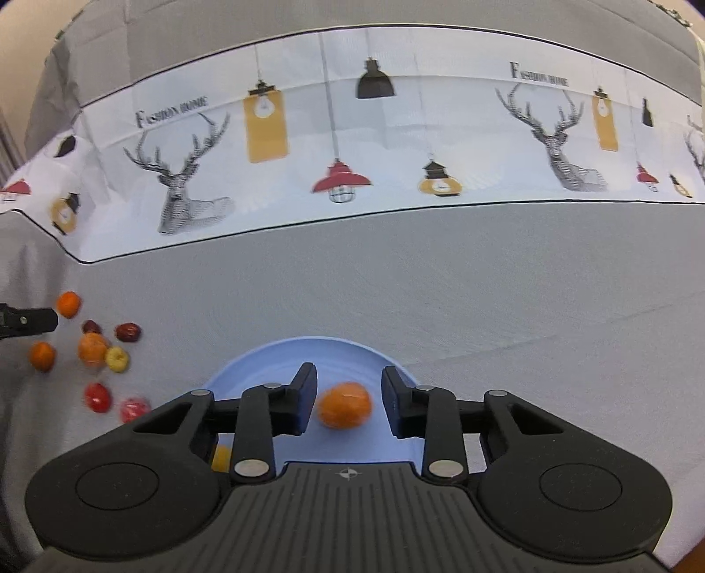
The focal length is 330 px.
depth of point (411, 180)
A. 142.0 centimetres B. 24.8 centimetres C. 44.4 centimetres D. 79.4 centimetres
C.
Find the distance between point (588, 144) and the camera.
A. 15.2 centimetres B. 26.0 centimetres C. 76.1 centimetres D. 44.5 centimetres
D.
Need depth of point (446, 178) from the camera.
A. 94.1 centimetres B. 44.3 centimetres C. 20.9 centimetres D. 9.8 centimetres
B.
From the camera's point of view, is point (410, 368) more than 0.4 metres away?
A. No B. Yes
A.
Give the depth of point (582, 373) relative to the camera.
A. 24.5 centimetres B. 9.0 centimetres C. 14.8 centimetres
A.
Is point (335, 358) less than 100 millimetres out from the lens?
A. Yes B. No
B.
